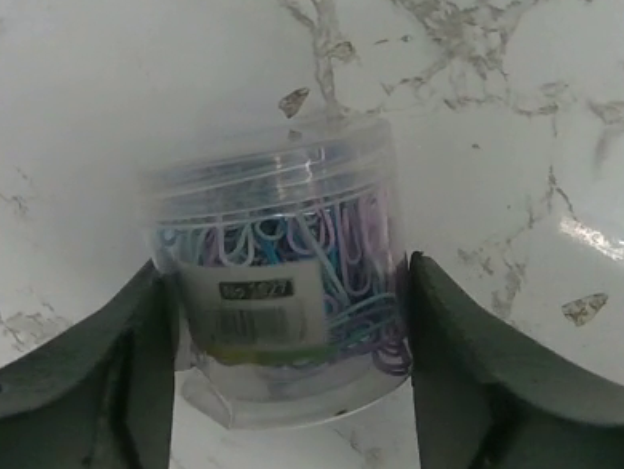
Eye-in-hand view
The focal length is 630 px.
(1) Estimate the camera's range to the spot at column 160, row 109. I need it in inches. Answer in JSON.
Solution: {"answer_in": 6.9}
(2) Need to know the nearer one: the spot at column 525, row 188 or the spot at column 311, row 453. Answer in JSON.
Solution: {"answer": "spot at column 525, row 188"}
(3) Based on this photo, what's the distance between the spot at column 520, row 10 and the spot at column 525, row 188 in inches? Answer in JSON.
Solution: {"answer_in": 1.7}
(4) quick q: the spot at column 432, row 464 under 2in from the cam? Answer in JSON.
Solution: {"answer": false}
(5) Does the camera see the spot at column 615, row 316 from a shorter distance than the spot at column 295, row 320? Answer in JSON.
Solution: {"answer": false}
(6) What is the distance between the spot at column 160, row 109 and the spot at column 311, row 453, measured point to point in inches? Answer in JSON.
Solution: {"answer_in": 4.3}
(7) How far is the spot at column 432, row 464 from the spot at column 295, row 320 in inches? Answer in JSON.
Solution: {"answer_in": 1.4}
